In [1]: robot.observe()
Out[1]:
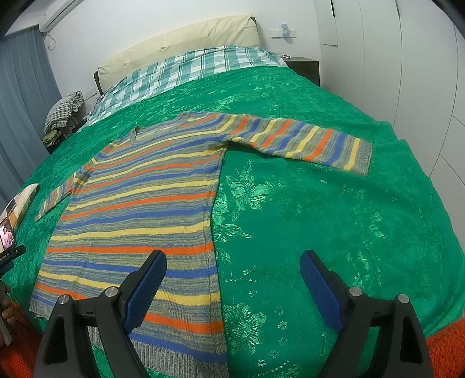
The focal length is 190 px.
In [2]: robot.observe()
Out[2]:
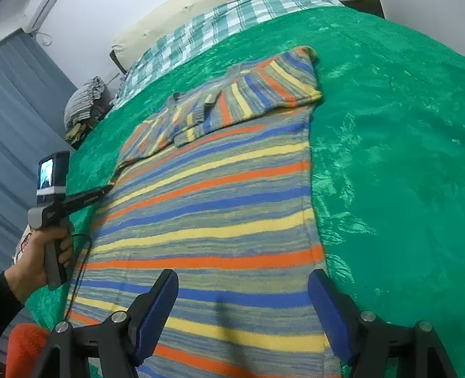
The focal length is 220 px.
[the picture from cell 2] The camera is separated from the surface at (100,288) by 21.8cm.
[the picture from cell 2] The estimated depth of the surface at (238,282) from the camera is 14.3cm.
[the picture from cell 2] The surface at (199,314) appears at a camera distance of 14.2cm.
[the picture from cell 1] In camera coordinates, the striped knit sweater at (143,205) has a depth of 26.4cm.
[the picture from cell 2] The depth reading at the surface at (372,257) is 11.1cm.
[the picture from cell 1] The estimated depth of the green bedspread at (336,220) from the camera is 19.1cm.
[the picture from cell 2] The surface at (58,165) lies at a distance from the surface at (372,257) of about 39.3cm.
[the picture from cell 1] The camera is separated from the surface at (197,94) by 67.9cm.
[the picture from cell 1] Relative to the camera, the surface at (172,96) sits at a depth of 78.5cm.
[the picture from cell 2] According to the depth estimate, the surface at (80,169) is 68.4cm from the camera.
